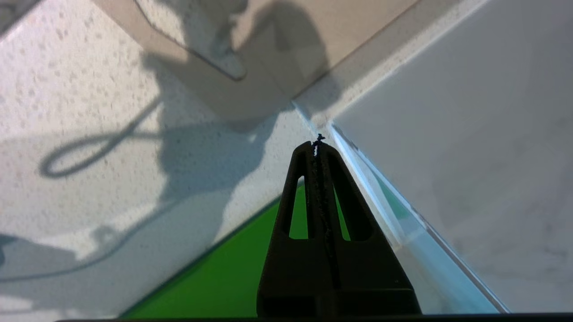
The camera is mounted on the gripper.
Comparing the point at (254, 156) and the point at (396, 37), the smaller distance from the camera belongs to the point at (396, 37).
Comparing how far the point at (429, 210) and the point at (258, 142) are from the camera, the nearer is the point at (429, 210).
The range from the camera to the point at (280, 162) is 32.8 centimeters.
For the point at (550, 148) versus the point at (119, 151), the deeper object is the point at (119, 151).
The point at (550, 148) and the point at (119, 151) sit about 30.8 centimeters from each other.
